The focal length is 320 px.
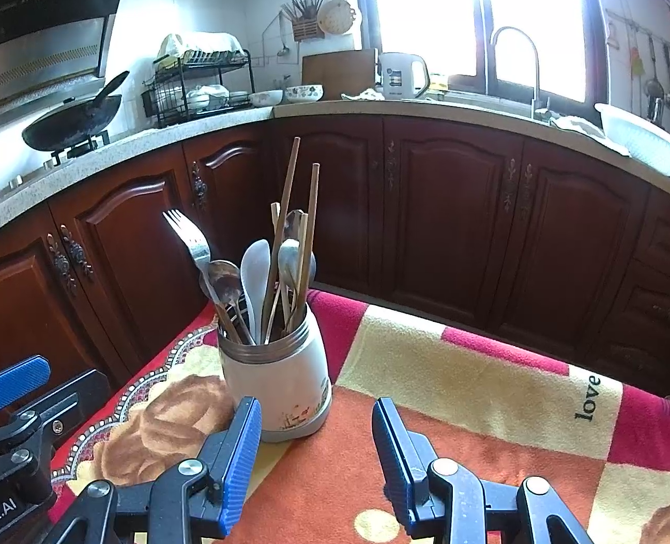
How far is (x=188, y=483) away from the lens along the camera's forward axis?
0.204 feet

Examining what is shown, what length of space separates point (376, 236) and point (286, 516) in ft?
3.173

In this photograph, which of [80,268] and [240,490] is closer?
[240,490]

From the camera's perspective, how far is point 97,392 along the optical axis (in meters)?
0.104

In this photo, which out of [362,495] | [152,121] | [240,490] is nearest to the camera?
[240,490]

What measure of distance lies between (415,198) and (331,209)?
312 millimetres

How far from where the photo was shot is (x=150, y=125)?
1125 mm

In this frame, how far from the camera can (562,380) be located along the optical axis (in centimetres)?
27.2

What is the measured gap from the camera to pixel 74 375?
1.850 feet

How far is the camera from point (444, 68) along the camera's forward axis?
3.961 feet

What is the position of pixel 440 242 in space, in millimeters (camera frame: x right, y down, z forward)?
(339, -103, 993)

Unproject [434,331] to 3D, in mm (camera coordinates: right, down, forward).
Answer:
(113, 65, 344)

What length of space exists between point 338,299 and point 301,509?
0.817 feet

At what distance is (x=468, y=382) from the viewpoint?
30.9cm

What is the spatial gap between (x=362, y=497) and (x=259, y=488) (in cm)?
9.8

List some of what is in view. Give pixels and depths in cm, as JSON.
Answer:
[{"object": "white utensil jar", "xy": [280, 378], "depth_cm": 24.7}, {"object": "blanket", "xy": [463, 424], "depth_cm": 28.8}, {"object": "fork", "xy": [187, 240], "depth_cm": 24.7}, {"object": "white plastic spoon", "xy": [255, 275], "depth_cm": 28.4}]

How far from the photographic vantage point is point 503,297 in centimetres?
95.5

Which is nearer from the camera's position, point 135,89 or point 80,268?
point 80,268
